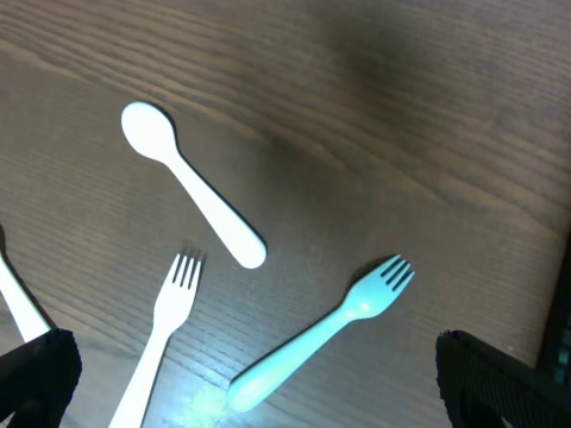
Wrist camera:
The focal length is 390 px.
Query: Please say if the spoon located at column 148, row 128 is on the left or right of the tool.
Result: Left
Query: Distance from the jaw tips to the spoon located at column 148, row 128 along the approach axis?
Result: 8.8in
